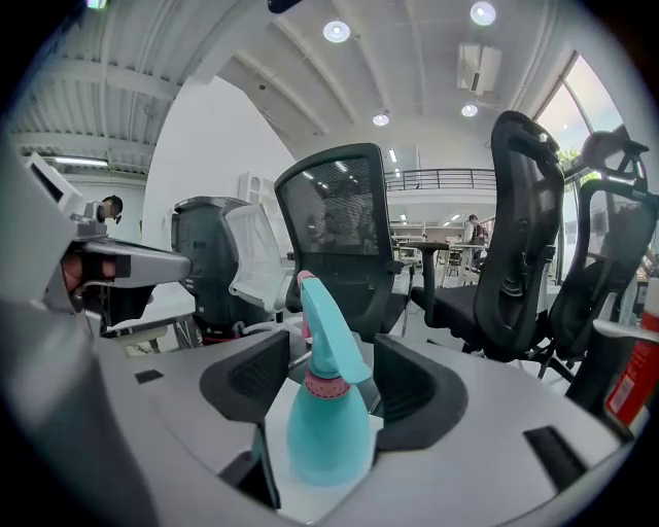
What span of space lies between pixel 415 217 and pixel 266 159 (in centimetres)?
484.3

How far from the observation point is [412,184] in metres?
4.289

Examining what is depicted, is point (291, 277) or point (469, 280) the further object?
point (469, 280)

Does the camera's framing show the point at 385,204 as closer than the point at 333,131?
Yes

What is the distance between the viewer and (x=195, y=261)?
0.870m

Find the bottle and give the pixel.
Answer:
(323, 412)

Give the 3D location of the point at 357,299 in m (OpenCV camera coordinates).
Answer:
(0.092, 0.137, 0.521)

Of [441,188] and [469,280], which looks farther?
[441,188]

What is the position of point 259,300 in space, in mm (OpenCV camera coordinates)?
(-358, 207, 732)

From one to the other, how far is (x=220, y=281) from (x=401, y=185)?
211.96 inches

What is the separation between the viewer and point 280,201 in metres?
0.631

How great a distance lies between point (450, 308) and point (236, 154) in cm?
310.6

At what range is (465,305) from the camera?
0.429 m

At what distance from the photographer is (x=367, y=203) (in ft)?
1.395

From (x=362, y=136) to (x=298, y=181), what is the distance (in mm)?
5967

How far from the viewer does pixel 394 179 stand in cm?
474.3

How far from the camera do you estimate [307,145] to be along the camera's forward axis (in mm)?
5601

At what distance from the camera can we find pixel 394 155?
4.537 metres
